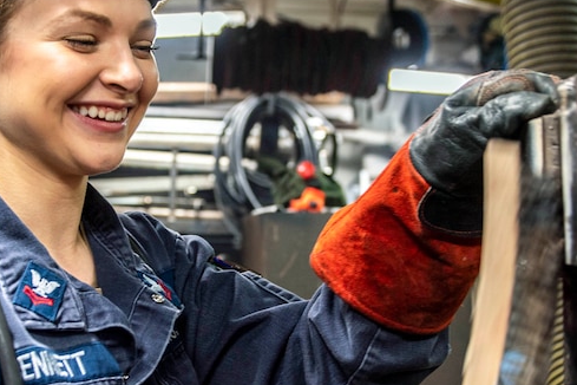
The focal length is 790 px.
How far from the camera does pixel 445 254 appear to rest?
1.21 metres

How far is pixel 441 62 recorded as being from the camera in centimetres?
764

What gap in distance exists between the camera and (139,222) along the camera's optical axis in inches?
58.1

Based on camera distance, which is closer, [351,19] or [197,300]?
[197,300]

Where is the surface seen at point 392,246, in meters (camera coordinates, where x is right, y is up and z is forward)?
(0.16, -0.08, 1.23)

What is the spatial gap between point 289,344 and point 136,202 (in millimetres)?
4730

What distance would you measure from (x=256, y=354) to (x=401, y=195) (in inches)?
15.9

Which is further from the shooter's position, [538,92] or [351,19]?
[351,19]

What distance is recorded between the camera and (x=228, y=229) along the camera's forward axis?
499 cm

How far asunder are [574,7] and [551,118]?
1.51 metres

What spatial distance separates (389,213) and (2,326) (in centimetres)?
59

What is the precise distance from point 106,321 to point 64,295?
0.08 m

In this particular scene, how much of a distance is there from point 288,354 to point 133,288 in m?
0.30

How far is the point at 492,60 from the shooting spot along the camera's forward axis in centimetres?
610

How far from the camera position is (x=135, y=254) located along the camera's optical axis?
1.36 metres

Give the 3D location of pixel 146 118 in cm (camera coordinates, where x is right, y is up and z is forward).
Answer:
(-120, 62, 660)

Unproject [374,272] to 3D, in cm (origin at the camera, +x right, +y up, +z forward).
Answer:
(13, -13, 125)

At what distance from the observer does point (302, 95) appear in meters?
5.56

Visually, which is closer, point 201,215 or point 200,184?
point 201,215

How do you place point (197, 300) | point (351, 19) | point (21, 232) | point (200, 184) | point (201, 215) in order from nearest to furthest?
point (21, 232), point (197, 300), point (201, 215), point (200, 184), point (351, 19)

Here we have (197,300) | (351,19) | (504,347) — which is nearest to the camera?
(504,347)

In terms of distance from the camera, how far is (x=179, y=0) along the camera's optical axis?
6.31m

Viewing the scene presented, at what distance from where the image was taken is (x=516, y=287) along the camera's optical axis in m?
0.97
